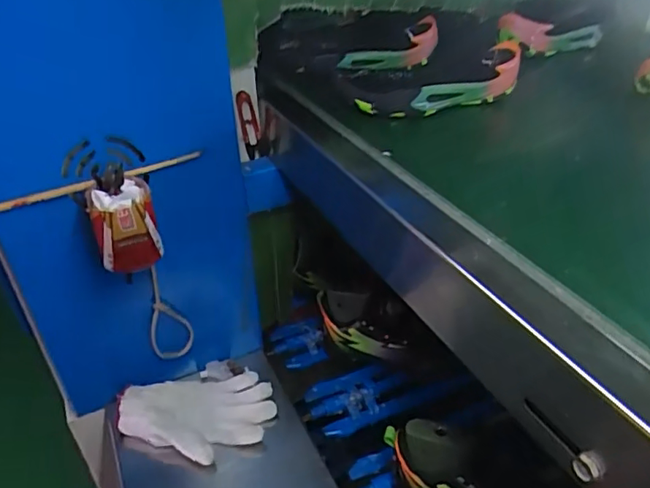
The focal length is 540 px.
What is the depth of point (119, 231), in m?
0.571
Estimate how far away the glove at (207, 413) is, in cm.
72.0
